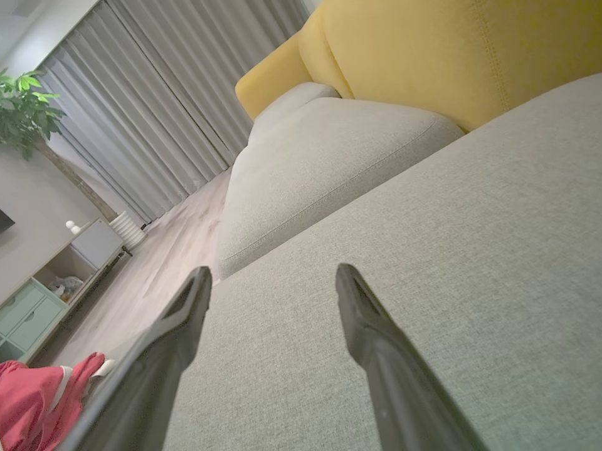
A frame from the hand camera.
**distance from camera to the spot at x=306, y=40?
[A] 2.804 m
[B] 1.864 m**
B

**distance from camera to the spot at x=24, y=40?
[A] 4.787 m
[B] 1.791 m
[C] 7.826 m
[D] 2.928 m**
D

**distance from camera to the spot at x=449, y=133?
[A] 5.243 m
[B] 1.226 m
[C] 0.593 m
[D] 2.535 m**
C

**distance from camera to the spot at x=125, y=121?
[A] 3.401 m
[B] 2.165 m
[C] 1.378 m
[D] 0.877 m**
A

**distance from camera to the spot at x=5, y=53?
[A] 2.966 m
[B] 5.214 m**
A

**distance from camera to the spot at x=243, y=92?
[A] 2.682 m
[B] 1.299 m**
A

